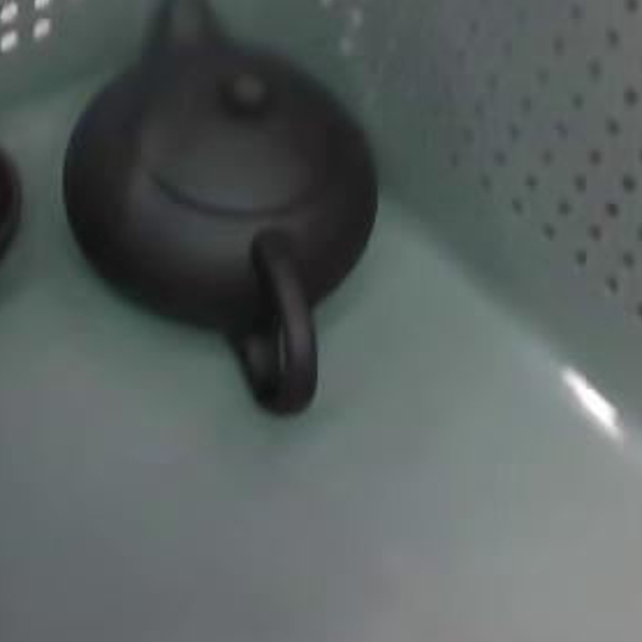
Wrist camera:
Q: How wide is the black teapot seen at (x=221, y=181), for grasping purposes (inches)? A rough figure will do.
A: I'd estimate 3 in.
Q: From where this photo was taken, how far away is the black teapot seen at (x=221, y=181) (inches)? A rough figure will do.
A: It's roughly 14 in from the lens.
